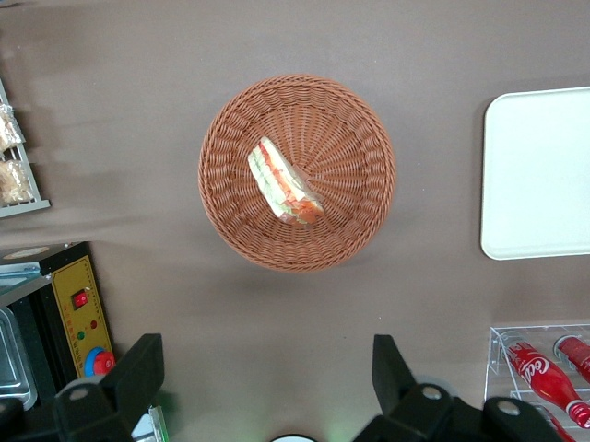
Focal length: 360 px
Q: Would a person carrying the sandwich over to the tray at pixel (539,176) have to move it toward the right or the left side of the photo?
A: right
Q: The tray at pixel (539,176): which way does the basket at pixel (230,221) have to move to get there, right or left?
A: right
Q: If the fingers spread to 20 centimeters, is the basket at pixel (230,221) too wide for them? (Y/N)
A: Y
